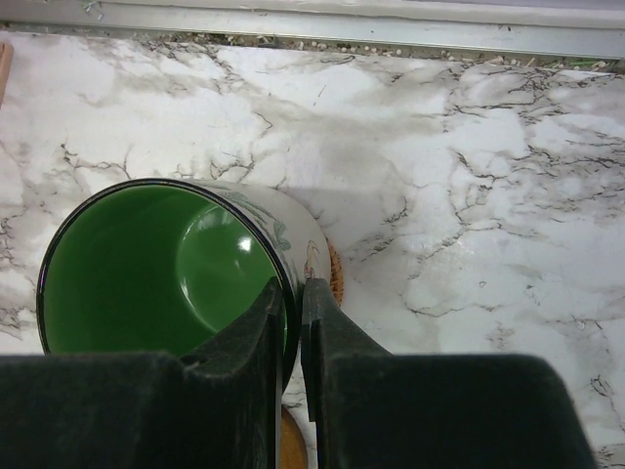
Q: What's the depth of pixel 515,147 in this frame?
(A) 0.223 m
(B) 0.116 m
(C) 0.060 m
(D) 0.432 m
A: (A) 0.223 m
Q: How far into the scene is pixel 538,76, counting from the camera?
(A) 0.387 m
(B) 0.125 m
(C) 0.681 m
(D) 0.220 m
A: (D) 0.220 m
Q: Is the distance from the camera to pixel 235,249 greater than the distance to pixel 410,151?
(A) No
(B) Yes
A: (A) No
Q: Tell me the distance from the viewpoint to pixel 419,283.
(A) 0.133 m
(B) 0.237 m
A: (B) 0.237 m
Q: Is pixel 145,377 farther from the camera than pixel 451,47?
(A) Yes
(B) No
A: (B) No
